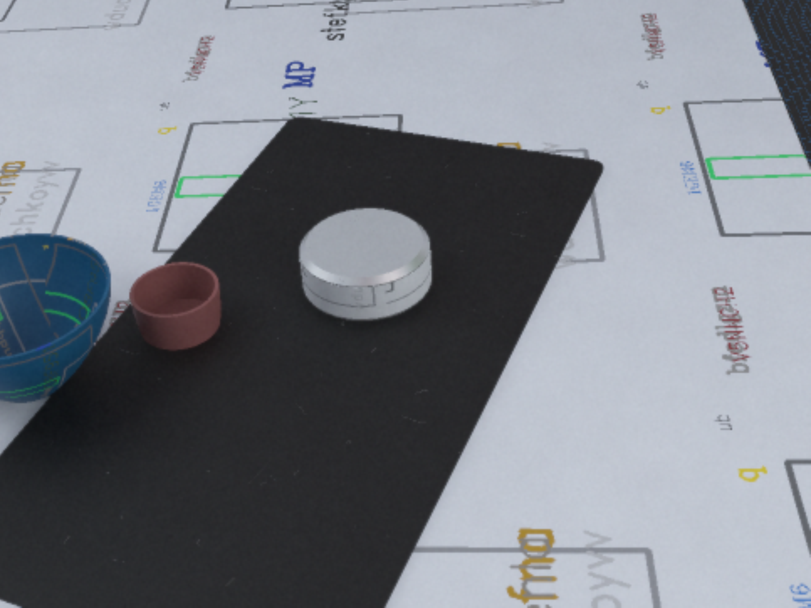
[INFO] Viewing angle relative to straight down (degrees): 52°
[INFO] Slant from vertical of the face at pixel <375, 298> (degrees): 0°
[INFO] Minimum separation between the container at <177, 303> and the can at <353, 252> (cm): 5.5 centimeters
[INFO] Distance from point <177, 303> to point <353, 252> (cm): 12.4 centimeters
